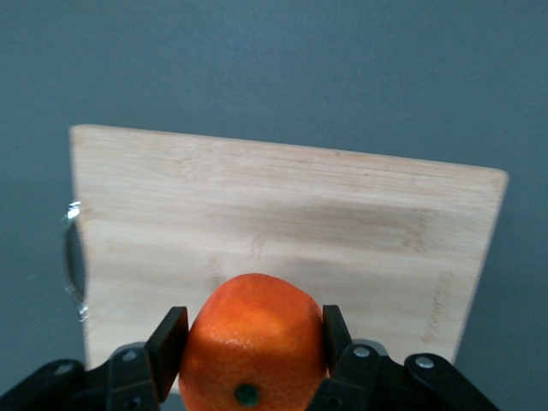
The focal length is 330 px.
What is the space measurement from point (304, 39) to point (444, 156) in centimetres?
13.8

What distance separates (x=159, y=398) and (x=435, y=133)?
0.804 ft

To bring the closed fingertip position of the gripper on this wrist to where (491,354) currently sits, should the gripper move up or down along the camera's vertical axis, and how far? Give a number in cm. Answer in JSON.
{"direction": "down", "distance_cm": 7.1}

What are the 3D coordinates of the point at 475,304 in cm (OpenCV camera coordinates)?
(17.4, 8.3, 28.8)

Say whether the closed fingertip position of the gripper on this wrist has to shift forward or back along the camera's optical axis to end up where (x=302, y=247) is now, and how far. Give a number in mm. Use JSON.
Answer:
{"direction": "forward", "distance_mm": 102}

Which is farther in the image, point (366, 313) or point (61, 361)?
point (366, 313)

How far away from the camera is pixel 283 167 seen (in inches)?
9.82

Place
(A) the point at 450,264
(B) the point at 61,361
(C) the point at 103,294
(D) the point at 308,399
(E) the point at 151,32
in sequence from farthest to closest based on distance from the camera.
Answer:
(C) the point at 103,294 → (A) the point at 450,264 → (E) the point at 151,32 → (D) the point at 308,399 → (B) the point at 61,361

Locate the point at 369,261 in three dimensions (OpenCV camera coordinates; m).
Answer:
(0.075, 0.042, 0.266)

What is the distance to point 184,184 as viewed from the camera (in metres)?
0.257

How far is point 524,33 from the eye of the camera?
9.10 inches

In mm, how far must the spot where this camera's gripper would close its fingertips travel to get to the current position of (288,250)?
109

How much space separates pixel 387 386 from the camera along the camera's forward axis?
0.103 m

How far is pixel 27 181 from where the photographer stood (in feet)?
0.905

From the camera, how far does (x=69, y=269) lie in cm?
29.5

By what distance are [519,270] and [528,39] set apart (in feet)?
0.586

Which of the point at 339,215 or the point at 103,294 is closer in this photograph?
the point at 339,215

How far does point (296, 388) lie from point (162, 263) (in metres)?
0.182

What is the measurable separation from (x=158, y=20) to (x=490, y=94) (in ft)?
0.816

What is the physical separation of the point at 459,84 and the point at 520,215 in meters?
0.117

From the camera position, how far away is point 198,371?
12.7cm

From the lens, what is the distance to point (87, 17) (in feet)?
0.789

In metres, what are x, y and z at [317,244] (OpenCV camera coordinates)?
(0.032, 0.028, 0.265)

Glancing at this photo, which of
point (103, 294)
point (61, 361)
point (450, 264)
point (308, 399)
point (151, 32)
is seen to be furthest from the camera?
point (103, 294)

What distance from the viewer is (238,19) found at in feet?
0.776

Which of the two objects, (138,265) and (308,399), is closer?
(308,399)

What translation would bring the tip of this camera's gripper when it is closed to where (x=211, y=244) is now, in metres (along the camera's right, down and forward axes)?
(-0.043, -0.034, 0.105)
